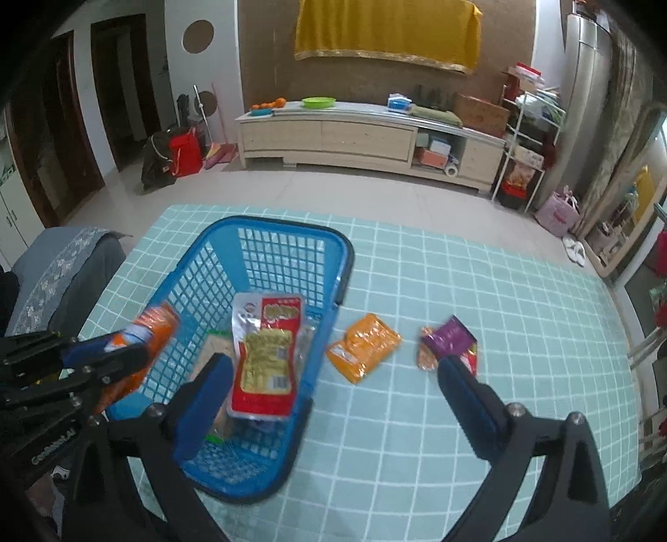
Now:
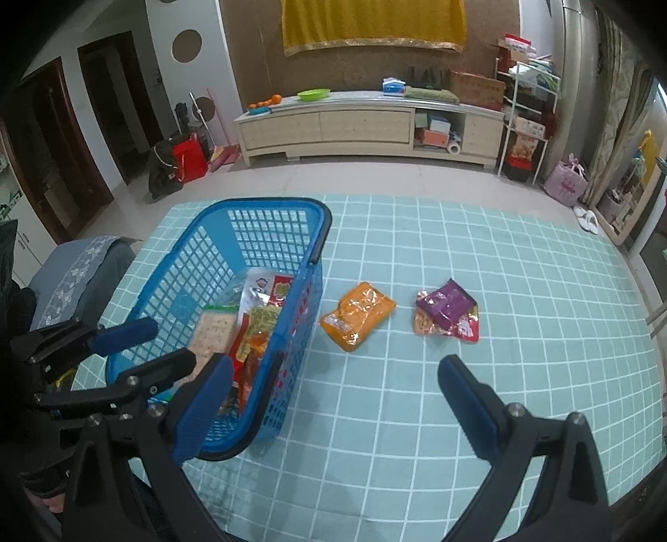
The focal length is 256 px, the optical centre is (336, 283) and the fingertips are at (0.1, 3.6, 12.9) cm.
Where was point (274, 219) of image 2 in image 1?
[288, 244]
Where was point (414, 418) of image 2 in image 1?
[415, 449]
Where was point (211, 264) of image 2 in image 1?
[215, 283]
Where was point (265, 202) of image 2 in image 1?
[281, 226]
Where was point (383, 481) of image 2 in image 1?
[385, 507]
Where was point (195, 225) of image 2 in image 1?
[202, 240]
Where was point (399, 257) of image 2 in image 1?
[404, 289]
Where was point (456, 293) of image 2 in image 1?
[458, 330]
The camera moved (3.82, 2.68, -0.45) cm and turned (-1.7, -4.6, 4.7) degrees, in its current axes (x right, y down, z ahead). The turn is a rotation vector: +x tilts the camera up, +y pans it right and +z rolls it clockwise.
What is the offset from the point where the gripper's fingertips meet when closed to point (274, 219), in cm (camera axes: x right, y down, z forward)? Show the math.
Match in image 1: (288, 244)
Lens distortion: small
With the camera's turn undone = (288, 244) rotated by (1.7, 4.6, -4.7) degrees = (306, 240)
Disparity in x = 306 - 274 = 32 px
Pixels from centre = 306 - 336 = -30 px
Depth = (focal length * move right - pixels from centre * move ahead) / disparity = (256 * 3.82 - (-30) * (-0.45)) / 32 = (977.92 - 13.5) / 32 = 964.42 / 32 = 30.1 cm
Right of the camera: about -7.6 cm
Down from the camera: about -7.9 cm
From the fingertips = (right, down, depth) - fingertips = (-7.6, -7.9, 30.1) - (0.1, 3.6, 12.9) = (-7.7, -11.5, 17.2) cm
Between the fingers? no
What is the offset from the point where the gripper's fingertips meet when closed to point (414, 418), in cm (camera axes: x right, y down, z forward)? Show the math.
Match in image 1: (415, 449)
Lens distortion: too large to triangulate
Depth by eye: about 22.6 cm
Right of the camera: about 8.0 cm
Down from the camera: about 13.7 cm
From the fingertips = (right, down, depth) - fingertips = (8.0, 13.7, 22.6) - (0.1, 3.6, 12.9) = (7.9, 10.1, 9.7) cm
Between the fingers? no
